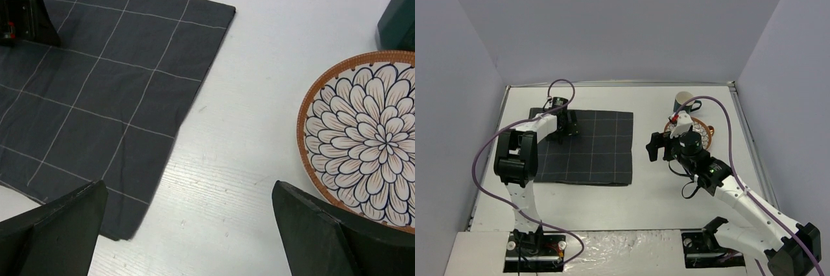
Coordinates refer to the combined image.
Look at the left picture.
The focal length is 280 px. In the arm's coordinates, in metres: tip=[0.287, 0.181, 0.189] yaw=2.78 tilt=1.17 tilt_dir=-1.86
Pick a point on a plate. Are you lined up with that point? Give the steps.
Plate: at (366, 138)
Where the gripper would land if lowered straight down: (217, 213)
Error right in the image: about 0.172 m
Error up in the image: about 0.079 m
Image right, in the arm's axes = (cos(yaw), sin(yaw)) = (cos(2.78), sin(2.78)) = (-0.935, 0.354)
Image up, in the arm's axes = (-sin(yaw), cos(yaw)) = (-0.354, -0.935)
Move = error right * image right + error up * image up = 0.172 * (-0.935, 0.354) + 0.079 * (-0.354, -0.935) = (-0.189, -0.013) m
Goal = tip + move = (0.287, 0.181) + (-0.189, -0.013) = (0.098, 0.168) m
Length of the move = sqrt((-0.189)^2 + (-0.013)^2) = 0.189 m
Lined up (within 0.02 m)? 0.189 >= 0.02, so no
